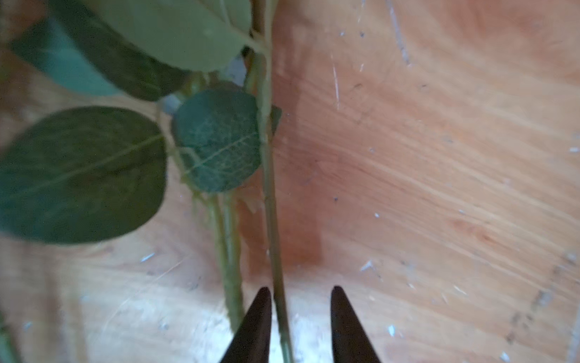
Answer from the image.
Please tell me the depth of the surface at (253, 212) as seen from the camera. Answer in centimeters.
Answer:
Somewhere near 10.7 centimeters.
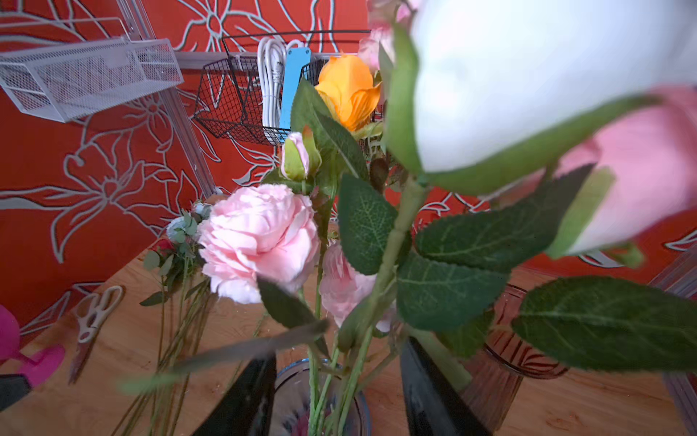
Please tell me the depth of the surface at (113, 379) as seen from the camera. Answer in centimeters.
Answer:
Somewhere near 43.8 centimeters.
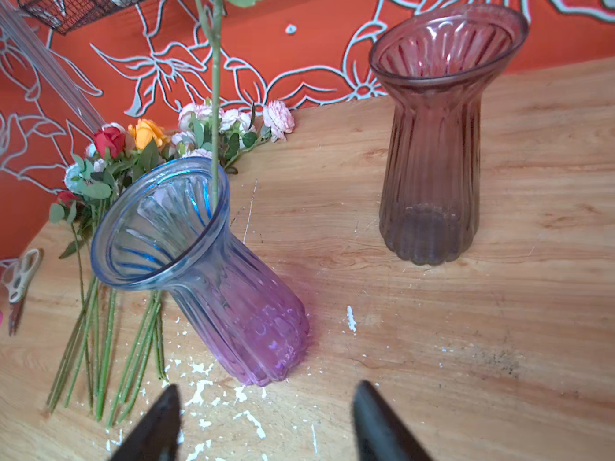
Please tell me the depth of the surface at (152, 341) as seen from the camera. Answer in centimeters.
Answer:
Somewhere near 38.5 centimeters.
